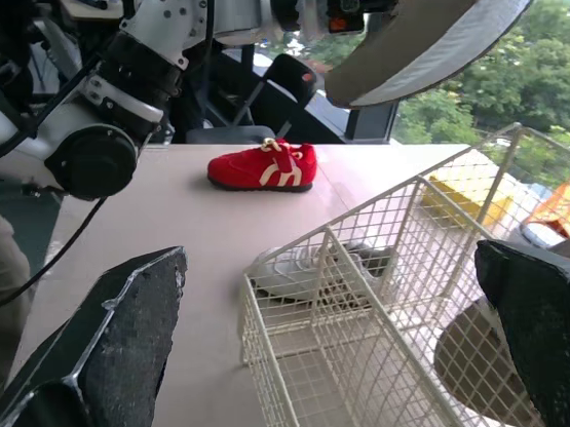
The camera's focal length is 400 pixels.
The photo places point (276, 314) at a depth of 40.9 centimetres.
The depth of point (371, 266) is 41.0 centimetres.
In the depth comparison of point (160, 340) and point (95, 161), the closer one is point (160, 340).
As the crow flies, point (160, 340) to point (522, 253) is 8.0 centimetres.
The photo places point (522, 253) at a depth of 8.3 centimetres.
